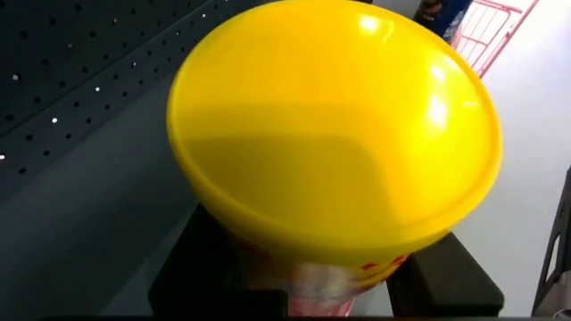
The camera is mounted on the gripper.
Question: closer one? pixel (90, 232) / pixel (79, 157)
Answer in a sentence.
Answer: Of pixel (90, 232) and pixel (79, 157), the camera is closer to pixel (90, 232).

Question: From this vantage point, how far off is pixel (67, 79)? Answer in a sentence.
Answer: Pixel (67, 79) appears at a camera distance of 0.284 meters.

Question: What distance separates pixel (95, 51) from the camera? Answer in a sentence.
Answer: Measured from the camera, pixel (95, 51) is 0.296 meters away.

